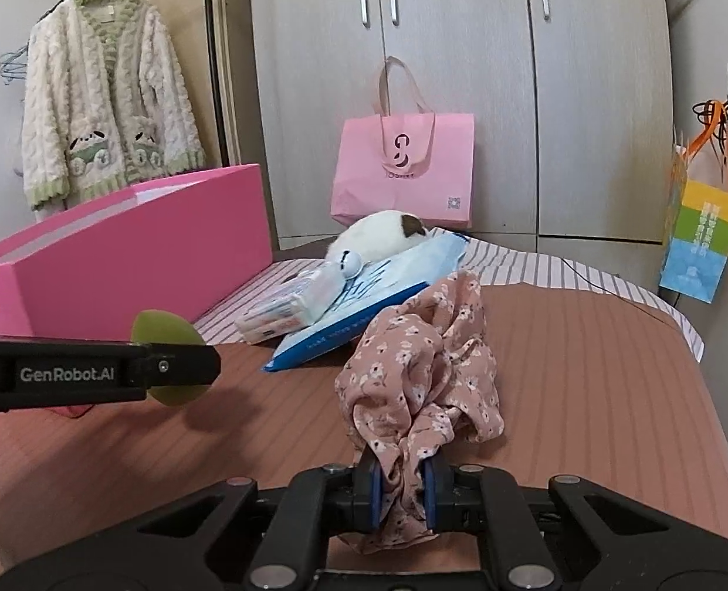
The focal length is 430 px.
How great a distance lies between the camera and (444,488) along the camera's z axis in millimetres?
96

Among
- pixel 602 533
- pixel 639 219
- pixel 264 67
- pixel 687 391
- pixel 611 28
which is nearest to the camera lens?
pixel 602 533

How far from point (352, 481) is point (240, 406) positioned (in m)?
0.153

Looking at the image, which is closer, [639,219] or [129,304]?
[129,304]

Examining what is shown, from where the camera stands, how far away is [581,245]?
998 mm

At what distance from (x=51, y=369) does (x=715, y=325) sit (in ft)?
2.843

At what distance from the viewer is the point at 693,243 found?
53.9 cm

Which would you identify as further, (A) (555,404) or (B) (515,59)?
(B) (515,59)

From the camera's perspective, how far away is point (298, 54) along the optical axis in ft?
3.311

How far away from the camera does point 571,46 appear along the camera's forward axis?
0.817 metres

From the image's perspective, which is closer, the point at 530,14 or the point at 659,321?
the point at 659,321

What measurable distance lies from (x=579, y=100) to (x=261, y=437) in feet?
3.304

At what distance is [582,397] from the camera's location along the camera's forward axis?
8.36 inches

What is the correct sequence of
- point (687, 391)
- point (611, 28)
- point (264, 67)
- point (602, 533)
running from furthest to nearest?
point (264, 67) → point (611, 28) → point (687, 391) → point (602, 533)

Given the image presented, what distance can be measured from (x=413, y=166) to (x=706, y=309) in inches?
26.60

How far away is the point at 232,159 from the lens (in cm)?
129.8

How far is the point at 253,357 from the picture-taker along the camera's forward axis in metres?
0.288

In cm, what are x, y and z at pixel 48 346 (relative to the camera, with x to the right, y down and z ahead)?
(-8.7, 1.1, 9.7)

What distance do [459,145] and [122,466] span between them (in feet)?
2.872

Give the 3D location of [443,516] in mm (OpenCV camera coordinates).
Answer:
(18, 50, 89)

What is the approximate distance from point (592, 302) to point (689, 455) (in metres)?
0.178

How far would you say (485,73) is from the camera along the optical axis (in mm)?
907

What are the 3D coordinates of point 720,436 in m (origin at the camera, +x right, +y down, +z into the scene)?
(0.188, 0.068, 0.165)
